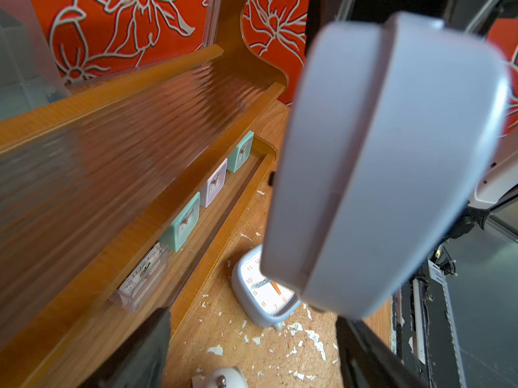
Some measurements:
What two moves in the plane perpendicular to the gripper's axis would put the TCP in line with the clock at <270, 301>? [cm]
It's 2.6 cm to the right and 16.2 cm down in the gripper's frame.
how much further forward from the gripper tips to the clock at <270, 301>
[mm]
135 mm more.
